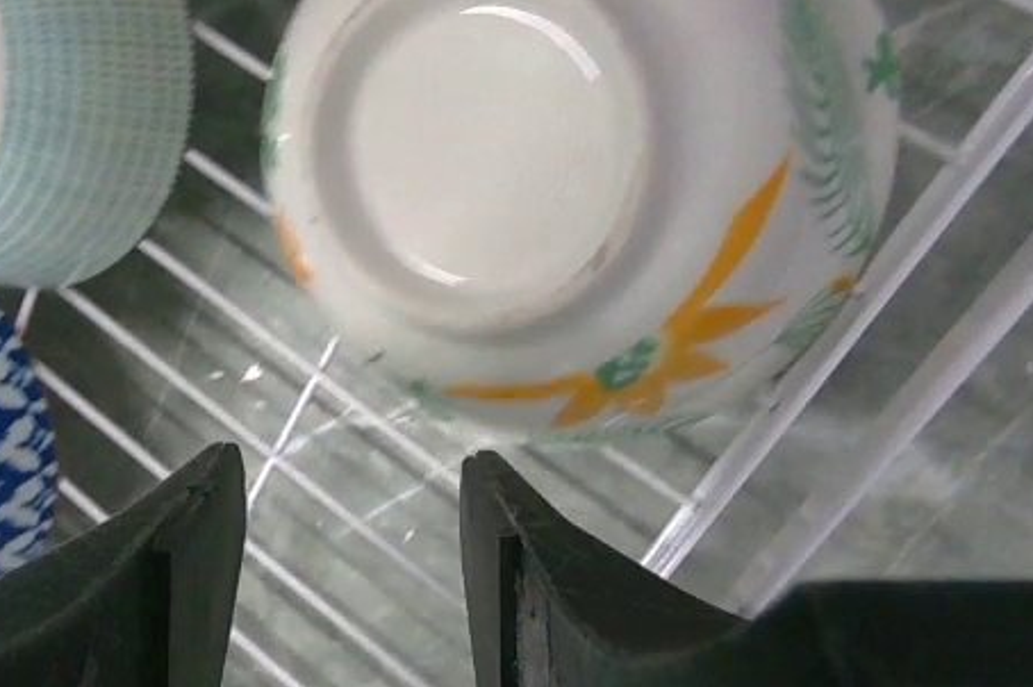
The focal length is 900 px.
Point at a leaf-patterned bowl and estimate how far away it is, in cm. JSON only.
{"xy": [583, 117], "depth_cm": 12.5}
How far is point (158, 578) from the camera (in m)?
0.092
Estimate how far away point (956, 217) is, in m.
0.192
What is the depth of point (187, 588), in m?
0.097
